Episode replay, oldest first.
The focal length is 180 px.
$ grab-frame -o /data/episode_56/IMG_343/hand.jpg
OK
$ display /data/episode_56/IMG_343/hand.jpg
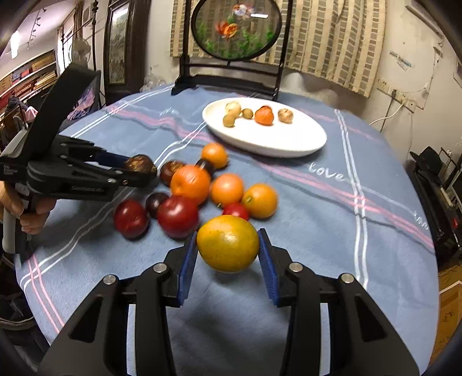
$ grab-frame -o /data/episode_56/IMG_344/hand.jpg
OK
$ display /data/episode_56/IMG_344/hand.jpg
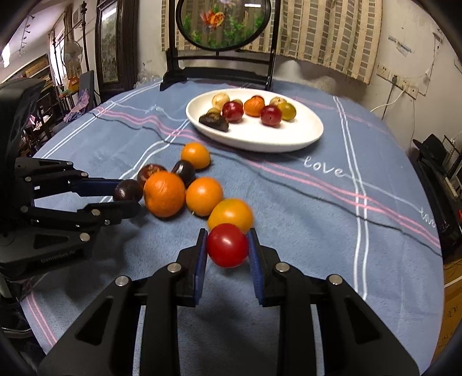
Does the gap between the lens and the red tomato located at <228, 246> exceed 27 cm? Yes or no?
no
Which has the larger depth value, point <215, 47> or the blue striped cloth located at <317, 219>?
That would be point <215, 47>.
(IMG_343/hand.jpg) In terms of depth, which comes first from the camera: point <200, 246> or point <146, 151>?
Going with point <200, 246>.
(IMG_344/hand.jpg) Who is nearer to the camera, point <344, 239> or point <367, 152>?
Point <344, 239>.
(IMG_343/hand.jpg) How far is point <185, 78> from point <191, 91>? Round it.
Approximately 8 cm.
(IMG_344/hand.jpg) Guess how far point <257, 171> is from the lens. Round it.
Maybe 23 cm.
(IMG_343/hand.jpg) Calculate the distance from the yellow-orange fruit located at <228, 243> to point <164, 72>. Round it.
Estimated: 169 cm.
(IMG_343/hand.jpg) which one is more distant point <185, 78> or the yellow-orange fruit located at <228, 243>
Point <185, 78> lies farther out.
